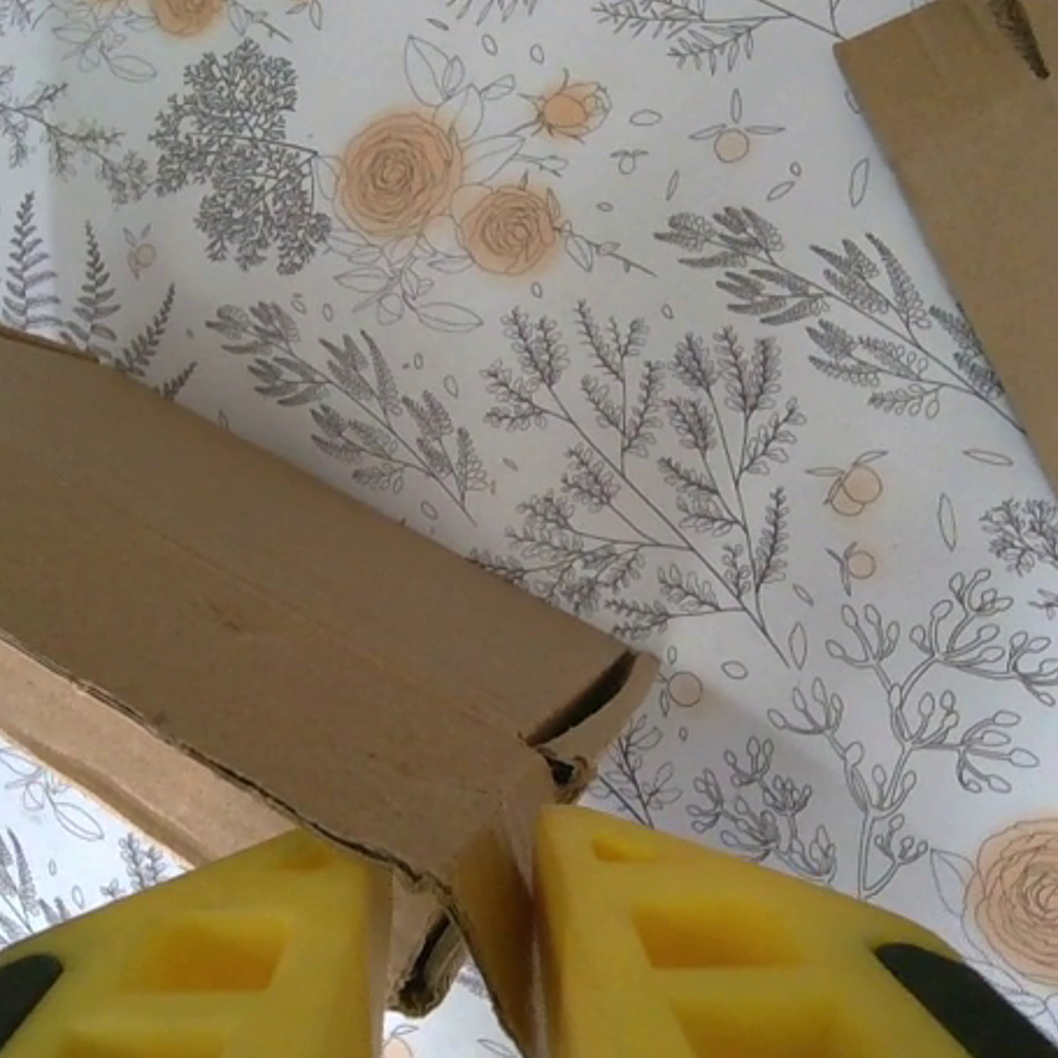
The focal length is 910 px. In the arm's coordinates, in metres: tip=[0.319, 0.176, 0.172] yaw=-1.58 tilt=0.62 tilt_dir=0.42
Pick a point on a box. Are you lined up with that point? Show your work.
Box: pixel (1040, 166)
Spot straight below the gripper: (462, 849)
Error right in the image ≈ 0.107 m
Error up in the image ≈ 0.128 m
Image right, in the arm's axes = (cos(yaw), sin(yaw)) = (cos(-1.58), sin(-1.58)) = (-0.009, -1.000)
Image up, in the arm's axes = (-sin(yaw), cos(yaw)) = (1.000, -0.009)
Move = error right × image right + error up × image up = 0.107 × (-0.009, -1.000) + 0.128 × (1.000, -0.009) = (0.127, -0.108) m
Goal = tip + move = (0.319, 0.176) + (0.127, -0.108) = (0.446, 0.068) m
Distance to move = √(0.127² + (-0.108)²) = 0.167 m
Lined up (within 0.02 m)? 0.167 ≥ 0.02, so no
